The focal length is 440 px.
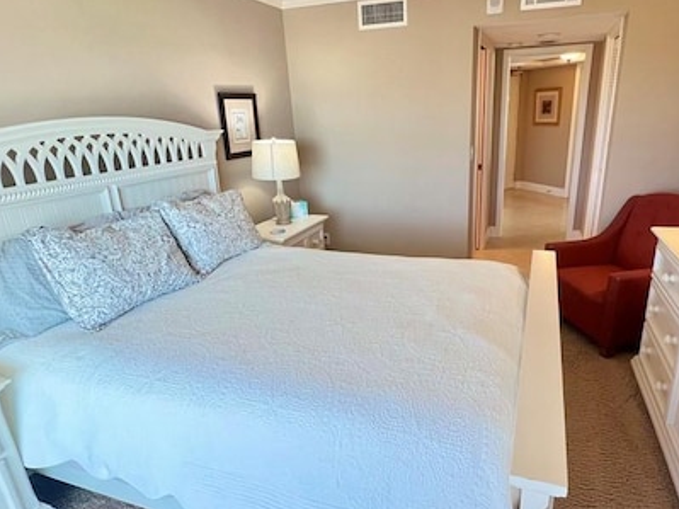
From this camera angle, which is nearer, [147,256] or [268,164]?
[147,256]

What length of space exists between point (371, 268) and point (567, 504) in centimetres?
136

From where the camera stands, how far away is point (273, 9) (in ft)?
12.1

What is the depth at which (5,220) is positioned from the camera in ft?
6.64

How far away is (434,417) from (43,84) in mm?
2308

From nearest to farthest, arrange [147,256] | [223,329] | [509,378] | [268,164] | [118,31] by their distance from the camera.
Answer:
[509,378] → [223,329] → [147,256] → [118,31] → [268,164]

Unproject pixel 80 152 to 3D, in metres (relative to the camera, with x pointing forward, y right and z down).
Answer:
(2.31, -1.22, -0.49)

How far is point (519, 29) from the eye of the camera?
3309mm

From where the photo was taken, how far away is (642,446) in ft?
6.10

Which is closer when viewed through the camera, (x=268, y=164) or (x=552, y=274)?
(x=552, y=274)

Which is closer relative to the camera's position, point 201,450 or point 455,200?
point 201,450

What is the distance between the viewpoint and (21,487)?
1788 millimetres

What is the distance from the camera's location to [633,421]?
201 centimetres

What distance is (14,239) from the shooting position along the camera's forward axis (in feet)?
6.30

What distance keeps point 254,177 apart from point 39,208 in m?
1.47

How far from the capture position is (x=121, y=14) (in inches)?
101

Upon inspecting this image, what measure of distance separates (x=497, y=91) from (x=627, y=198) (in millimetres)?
2055

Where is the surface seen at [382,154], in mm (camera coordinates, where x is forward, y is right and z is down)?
(3839, 408, -876)

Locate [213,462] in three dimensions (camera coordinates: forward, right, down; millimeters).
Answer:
(1364, -364, 628)

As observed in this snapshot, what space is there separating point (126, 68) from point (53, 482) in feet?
6.91

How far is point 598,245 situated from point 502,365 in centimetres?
216

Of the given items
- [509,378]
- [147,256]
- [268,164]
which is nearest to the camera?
[509,378]

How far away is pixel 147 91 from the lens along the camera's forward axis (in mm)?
2747
